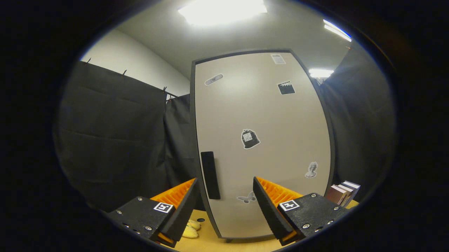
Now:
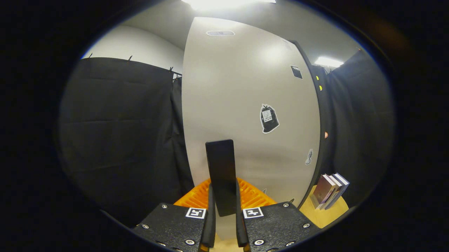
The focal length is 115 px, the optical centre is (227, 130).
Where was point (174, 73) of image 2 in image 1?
[167, 94]
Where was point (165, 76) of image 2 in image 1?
[158, 96]
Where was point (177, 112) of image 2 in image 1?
[172, 133]
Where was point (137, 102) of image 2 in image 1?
[134, 122]
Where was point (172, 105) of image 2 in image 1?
[167, 127]
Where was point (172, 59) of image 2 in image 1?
[166, 78]
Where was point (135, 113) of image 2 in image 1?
[133, 132]
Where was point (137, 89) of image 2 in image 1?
[134, 108]
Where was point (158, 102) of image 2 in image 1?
[154, 123]
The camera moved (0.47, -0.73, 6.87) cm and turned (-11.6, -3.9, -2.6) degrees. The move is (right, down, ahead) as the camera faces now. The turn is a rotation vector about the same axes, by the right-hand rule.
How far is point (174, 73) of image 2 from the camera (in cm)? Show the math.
Match in image 1: (167, 94)
Lens distortion: too large to triangulate
Depth ~ 124.3 cm
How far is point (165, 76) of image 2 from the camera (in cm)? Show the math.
Match in image 1: (158, 96)
Lens distortion: too large to triangulate
Depth ~ 108.4 cm
